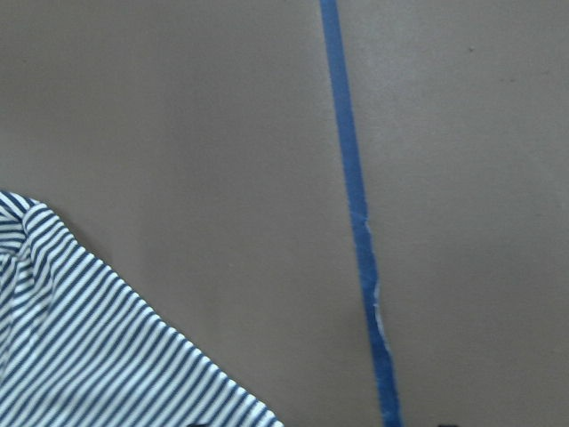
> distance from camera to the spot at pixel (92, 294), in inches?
The depth is 9.4 in.
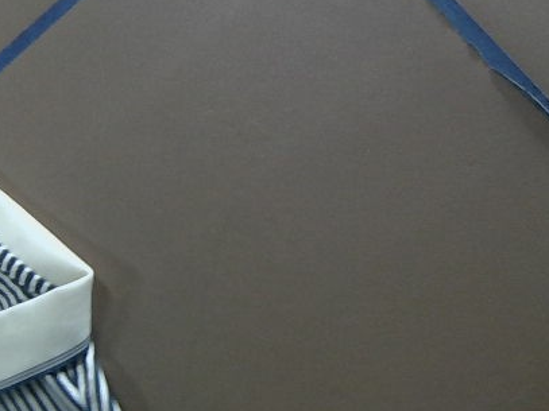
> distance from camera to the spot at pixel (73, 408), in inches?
The depth is 12.7 in.
